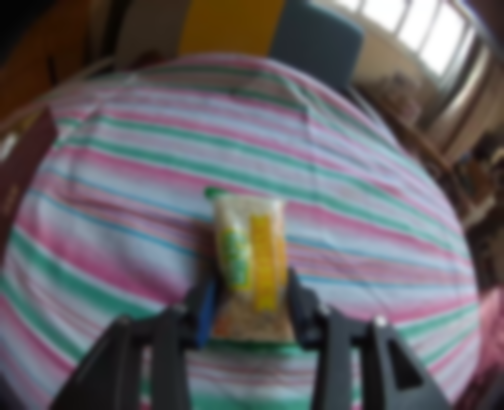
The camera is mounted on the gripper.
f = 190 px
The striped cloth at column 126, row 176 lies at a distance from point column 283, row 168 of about 0.15 meters.
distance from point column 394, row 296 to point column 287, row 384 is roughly 0.13 meters
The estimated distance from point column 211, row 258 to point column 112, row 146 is 0.16 meters.
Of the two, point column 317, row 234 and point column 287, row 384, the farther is point column 317, row 234.
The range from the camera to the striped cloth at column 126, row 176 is 0.14 meters.
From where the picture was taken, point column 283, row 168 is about 0.20 meters away.
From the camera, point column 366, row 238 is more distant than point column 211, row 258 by 0.04 meters.
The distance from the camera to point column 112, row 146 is 0.16 meters.
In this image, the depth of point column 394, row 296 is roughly 0.14 meters.
